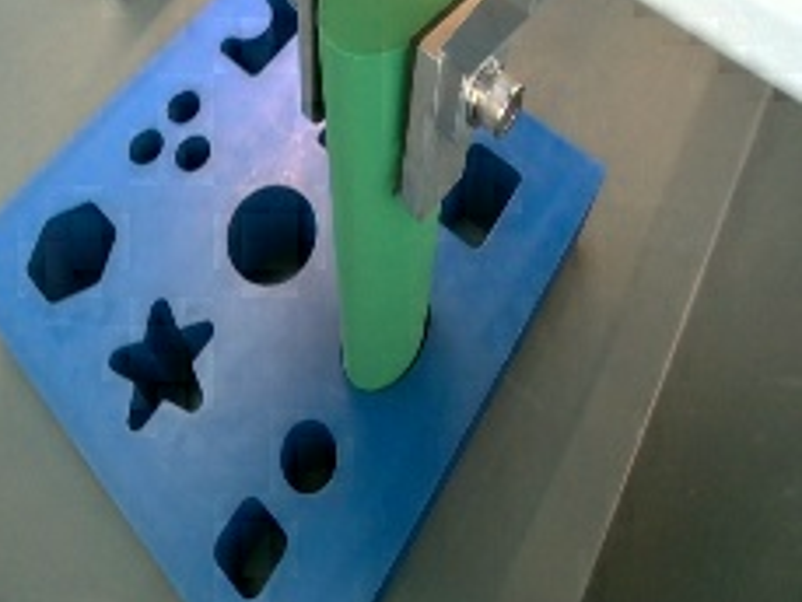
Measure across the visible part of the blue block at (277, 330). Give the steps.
Actual size ≈ 22.9 cm
Edge pixels: (36, 178), (459, 445)
Apparent size = sqrt((459 - 36)^2 + (445 - 178)^2) = 500 px
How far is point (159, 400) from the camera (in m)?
0.263
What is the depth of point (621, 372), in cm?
27.2
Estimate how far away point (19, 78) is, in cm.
38.4
